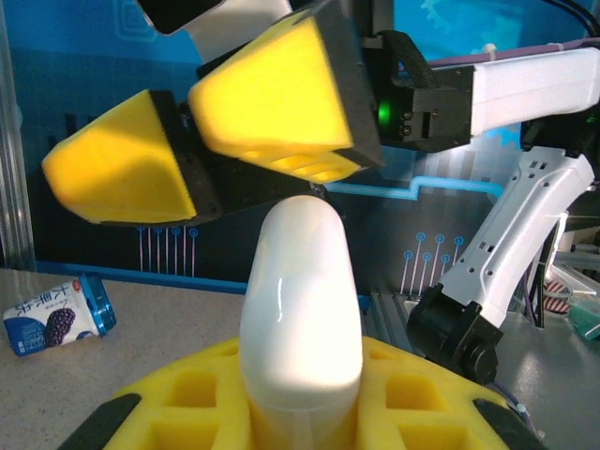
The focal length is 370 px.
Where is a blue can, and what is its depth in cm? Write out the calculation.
Location: (73, 311)
Edges: (48, 291), (67, 342)
Size in pixels = sqrt((67 - 48)**2 + (342 - 291)**2) = 54 px
Actual size ~ 7.3 cm
Distance from the camera = focal length * actual size / size in pixels = 370 * 7.3 / 54 = 50.0 cm
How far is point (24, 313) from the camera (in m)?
0.456
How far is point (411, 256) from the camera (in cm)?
71.5
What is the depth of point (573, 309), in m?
0.677
